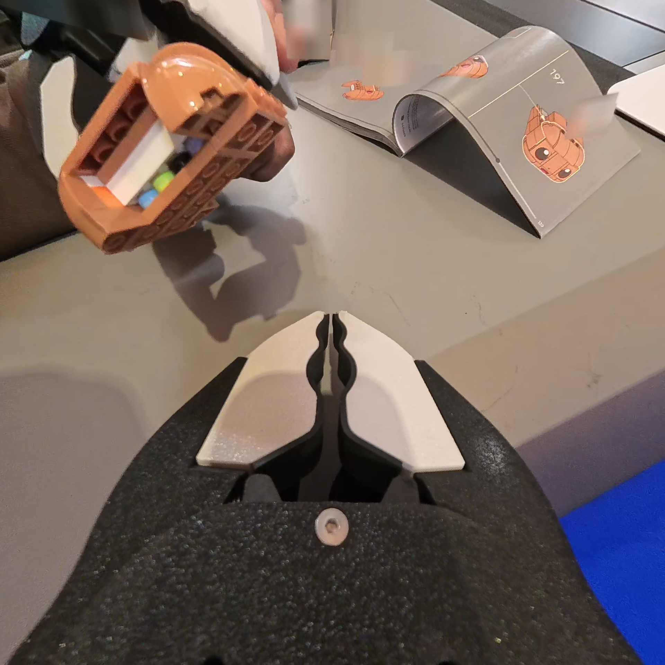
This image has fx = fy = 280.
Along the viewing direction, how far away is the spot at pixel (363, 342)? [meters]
Around 0.105 m.
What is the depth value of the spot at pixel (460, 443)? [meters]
Around 0.069 m.
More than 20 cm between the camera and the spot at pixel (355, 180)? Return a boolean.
True
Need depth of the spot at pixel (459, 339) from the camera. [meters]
Around 0.170 m.
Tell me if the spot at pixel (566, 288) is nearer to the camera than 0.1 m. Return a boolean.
False
